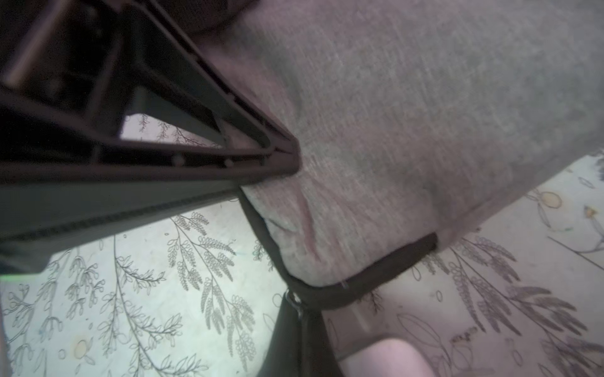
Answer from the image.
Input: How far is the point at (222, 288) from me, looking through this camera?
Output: approx. 12.6 centimeters
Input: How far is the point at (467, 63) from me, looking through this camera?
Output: approx. 9.0 centimeters
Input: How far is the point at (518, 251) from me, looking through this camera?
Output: approx. 10.5 centimeters
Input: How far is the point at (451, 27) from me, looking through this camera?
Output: approx. 9.3 centimeters
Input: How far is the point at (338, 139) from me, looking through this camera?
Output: approx. 9.6 centimeters
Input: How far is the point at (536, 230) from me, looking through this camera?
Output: approx. 10.6 centimeters
